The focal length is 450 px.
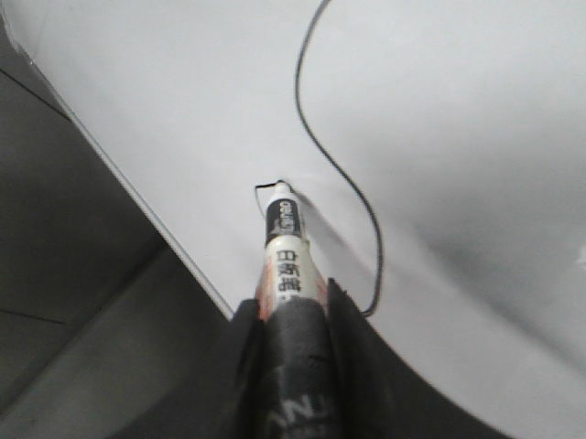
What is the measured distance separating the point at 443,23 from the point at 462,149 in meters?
0.034

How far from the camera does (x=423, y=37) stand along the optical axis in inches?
4.81

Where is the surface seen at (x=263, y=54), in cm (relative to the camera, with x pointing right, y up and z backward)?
(-1.1, 6.1, -17.9)

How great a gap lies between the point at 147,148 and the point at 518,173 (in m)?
0.286

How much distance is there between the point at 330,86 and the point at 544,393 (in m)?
0.119

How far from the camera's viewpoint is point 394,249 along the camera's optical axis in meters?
0.167

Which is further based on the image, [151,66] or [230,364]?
[151,66]

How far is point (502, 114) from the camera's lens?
0.114 metres

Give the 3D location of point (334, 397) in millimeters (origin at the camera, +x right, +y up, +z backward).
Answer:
(7, -30, -71)

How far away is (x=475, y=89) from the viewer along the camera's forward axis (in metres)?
0.117

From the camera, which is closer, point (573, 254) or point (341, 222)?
point (573, 254)

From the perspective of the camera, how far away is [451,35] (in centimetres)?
11.6

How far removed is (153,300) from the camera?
122.3cm

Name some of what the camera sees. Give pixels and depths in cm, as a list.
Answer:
- marker (286, 247): 14.4 cm

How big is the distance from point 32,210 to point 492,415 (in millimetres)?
915

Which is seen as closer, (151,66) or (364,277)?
(364,277)

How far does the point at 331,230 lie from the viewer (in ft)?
0.636

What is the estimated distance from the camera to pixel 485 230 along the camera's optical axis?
5.22 inches
